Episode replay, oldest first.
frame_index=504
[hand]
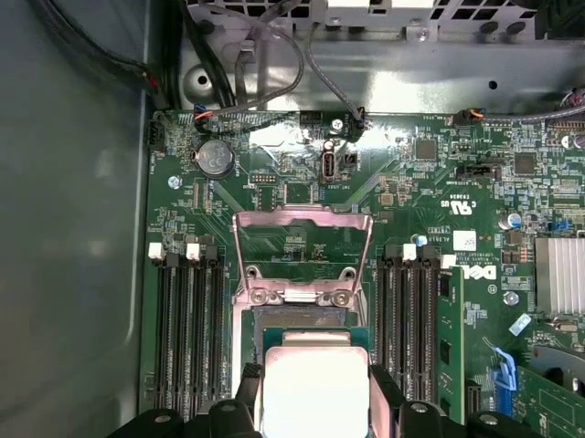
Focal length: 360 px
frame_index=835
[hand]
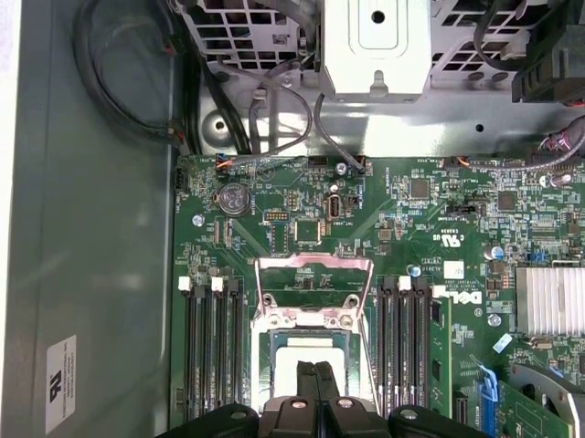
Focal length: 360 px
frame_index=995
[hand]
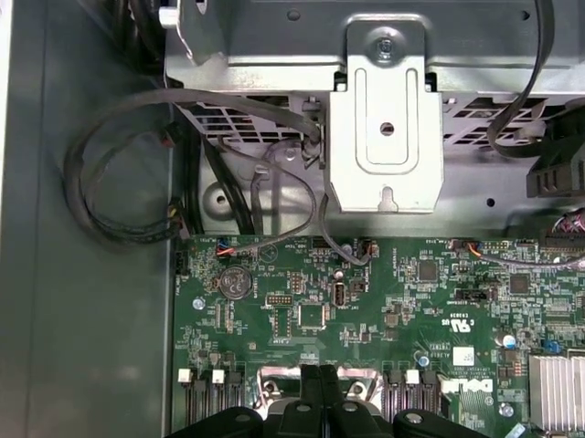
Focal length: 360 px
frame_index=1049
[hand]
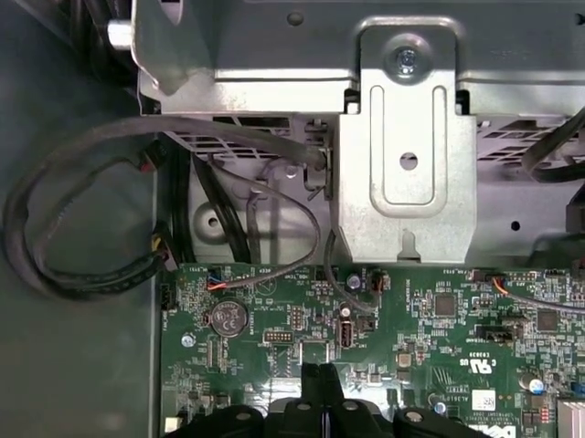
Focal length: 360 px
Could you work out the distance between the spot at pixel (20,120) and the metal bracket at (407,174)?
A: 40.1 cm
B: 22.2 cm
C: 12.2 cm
C
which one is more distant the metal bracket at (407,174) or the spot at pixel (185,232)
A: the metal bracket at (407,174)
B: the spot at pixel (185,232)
B
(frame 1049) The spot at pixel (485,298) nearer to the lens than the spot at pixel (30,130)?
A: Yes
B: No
B
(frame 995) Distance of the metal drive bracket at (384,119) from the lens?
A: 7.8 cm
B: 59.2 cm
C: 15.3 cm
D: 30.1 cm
C
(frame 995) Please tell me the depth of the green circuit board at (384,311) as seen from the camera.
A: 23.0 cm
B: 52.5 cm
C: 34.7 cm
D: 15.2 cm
A
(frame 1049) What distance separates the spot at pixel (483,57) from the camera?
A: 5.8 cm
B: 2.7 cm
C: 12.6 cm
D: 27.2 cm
C
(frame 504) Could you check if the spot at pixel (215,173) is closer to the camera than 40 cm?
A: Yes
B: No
A
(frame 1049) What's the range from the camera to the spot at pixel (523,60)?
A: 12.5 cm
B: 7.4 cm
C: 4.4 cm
A
